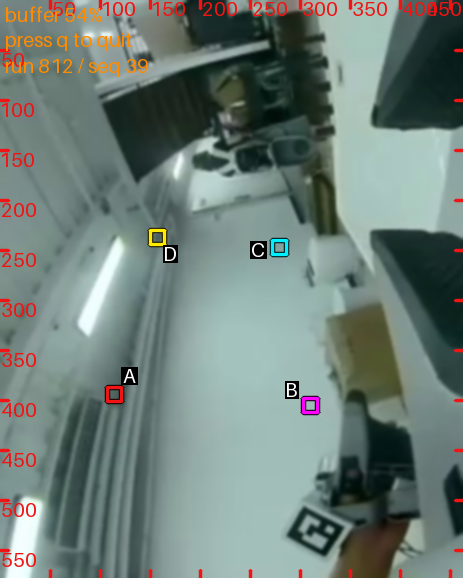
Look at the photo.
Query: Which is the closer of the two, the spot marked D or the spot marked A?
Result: The spot marked A.
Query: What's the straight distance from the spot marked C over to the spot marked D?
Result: About 1.95 meters.
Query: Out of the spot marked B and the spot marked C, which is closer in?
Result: The spot marked B.
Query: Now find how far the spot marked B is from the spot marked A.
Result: About 2.01 meters.
